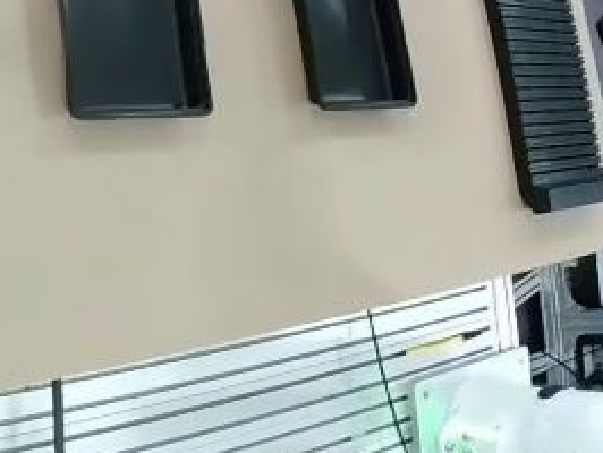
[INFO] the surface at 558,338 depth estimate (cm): 236.2
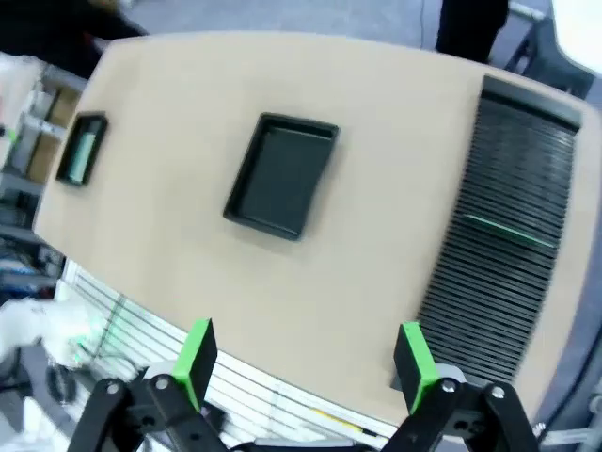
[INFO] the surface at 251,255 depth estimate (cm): 53.7
